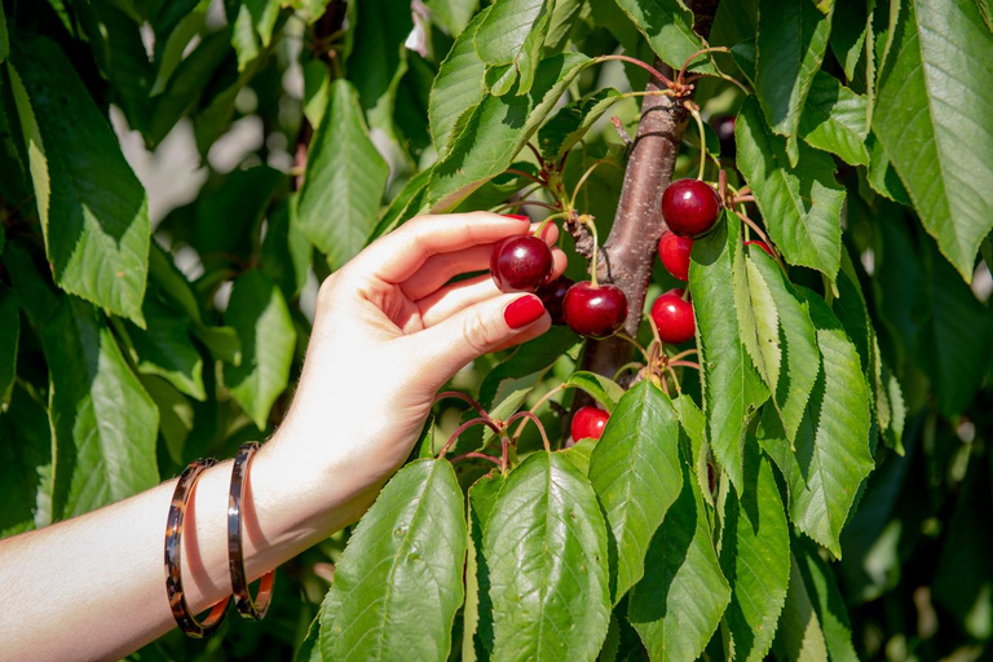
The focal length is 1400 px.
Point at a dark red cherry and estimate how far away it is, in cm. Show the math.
Location: (689, 207)
Edge pixels: (663, 192), (715, 221)
Span in the image = sqrt((715 - 663)^2 + (221 - 192)^2) = 60 px
Physical span ≈ 2.2 cm
Distance = focal length * physical span / span in the image = 1400 * 2.2 / 60 = 51.3 cm
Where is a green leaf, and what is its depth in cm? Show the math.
Location: (82, 182)
Edge pixels: (30, 35), (138, 325)
Span in the image = sqrt((138 - 30)^2 + (325 - 35)^2) = 309 px
Physical span ≈ 14.0 cm
Distance = focal length * physical span / span in the image = 1400 * 14.0 / 309 = 63.4 cm
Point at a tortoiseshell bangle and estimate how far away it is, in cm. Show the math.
Location: (177, 555)
Edge pixels: (184, 469), (193, 638)
Span in the image = sqrt((193 - 184)^2 + (638 - 469)^2) = 169 px
Physical span ≈ 6.9 cm
Distance = focal length * physical span / span in the image = 1400 * 6.9 / 169 = 57.2 cm
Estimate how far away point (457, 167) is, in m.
0.529
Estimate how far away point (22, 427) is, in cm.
68.0
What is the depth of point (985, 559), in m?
0.823
